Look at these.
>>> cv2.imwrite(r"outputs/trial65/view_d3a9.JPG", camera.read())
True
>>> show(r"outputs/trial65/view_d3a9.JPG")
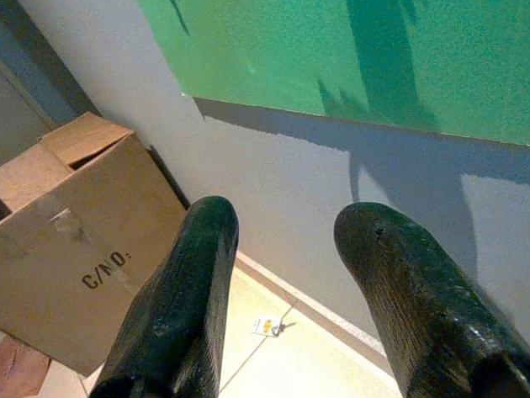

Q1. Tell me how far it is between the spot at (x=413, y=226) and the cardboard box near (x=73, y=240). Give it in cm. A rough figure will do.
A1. 90cm

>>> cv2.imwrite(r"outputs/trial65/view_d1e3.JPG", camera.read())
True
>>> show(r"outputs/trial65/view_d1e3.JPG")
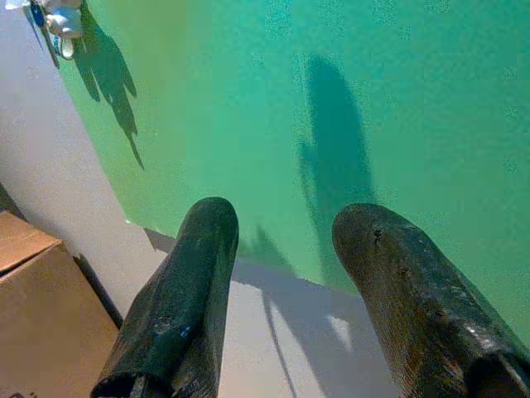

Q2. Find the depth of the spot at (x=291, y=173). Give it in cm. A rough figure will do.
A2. 22cm

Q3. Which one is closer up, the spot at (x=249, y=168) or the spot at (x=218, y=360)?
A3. the spot at (x=218, y=360)

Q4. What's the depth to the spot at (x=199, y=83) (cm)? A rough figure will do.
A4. 23cm

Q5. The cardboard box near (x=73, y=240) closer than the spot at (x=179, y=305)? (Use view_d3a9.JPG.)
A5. no

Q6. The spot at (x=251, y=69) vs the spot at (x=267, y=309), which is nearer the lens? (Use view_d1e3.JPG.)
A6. the spot at (x=251, y=69)

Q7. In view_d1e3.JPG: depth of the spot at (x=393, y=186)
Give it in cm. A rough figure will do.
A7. 18cm

